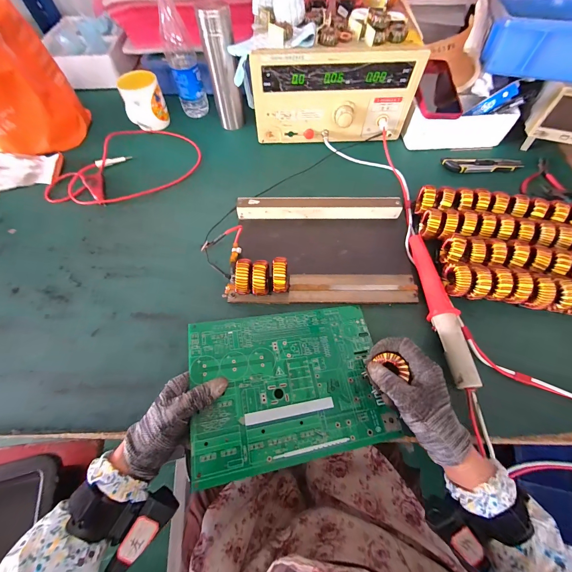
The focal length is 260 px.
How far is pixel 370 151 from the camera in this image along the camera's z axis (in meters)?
0.548

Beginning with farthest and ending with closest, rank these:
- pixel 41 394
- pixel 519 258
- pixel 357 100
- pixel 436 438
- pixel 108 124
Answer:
pixel 108 124, pixel 357 100, pixel 519 258, pixel 41 394, pixel 436 438

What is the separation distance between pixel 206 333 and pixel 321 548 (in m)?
0.320

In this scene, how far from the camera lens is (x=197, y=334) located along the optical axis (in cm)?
34.1

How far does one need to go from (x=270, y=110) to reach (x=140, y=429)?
578 millimetres

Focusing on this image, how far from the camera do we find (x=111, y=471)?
9.79 inches

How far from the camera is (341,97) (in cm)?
51.0

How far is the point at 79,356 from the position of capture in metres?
0.374

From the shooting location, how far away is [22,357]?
1.248 ft

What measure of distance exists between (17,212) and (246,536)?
699 mm

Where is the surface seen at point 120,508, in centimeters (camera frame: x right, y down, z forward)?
(-16.2, 21.8, 25.5)

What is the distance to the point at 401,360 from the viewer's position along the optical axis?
0.327 metres

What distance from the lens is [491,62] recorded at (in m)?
0.478

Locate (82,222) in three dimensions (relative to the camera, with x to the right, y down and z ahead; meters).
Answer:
(-0.381, -0.118, 0.487)

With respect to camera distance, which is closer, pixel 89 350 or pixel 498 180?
pixel 89 350

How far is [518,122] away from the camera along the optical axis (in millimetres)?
538

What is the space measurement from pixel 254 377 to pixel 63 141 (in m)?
0.669

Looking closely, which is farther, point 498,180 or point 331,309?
point 498,180

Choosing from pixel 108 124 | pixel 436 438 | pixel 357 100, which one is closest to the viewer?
pixel 436 438

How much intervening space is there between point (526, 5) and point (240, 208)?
0.789m

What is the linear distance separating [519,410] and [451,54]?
70.0cm

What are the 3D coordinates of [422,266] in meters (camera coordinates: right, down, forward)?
(0.222, -0.032, 0.422)

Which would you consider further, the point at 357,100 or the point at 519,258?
the point at 357,100
